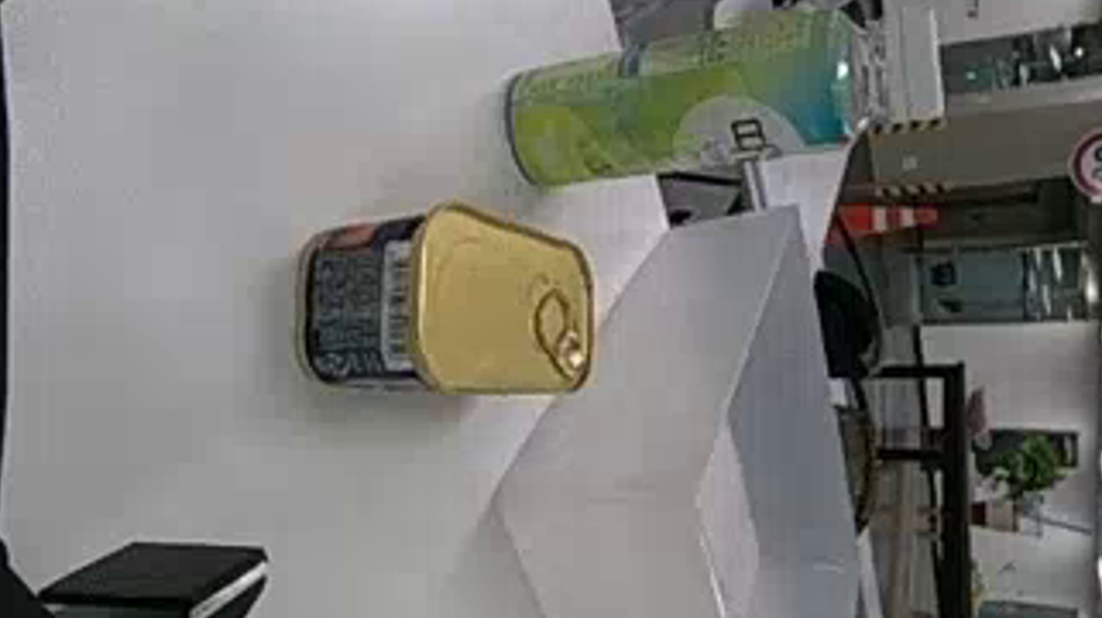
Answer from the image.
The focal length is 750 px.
> Tell me the distance from the viewpoint to the gold tin. (Unit: m)
Somewhere near 0.215 m.
> Grasp planning: width of the gold tin? (Unit: m)
0.053 m or so.
